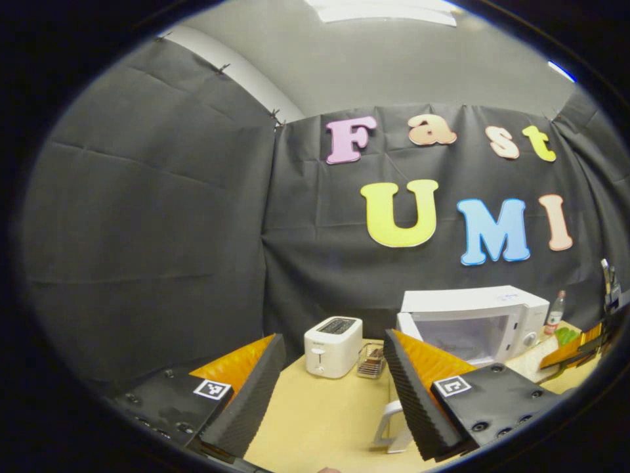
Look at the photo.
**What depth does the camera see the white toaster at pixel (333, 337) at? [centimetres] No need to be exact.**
50 cm.

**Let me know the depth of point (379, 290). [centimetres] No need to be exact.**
80 cm.

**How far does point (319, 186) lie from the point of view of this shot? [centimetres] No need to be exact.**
103 cm.

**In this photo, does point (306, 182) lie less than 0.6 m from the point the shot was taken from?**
Nope.

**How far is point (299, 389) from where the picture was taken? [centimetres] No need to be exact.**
43 cm.

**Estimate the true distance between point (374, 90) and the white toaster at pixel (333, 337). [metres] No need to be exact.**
2.96 m.

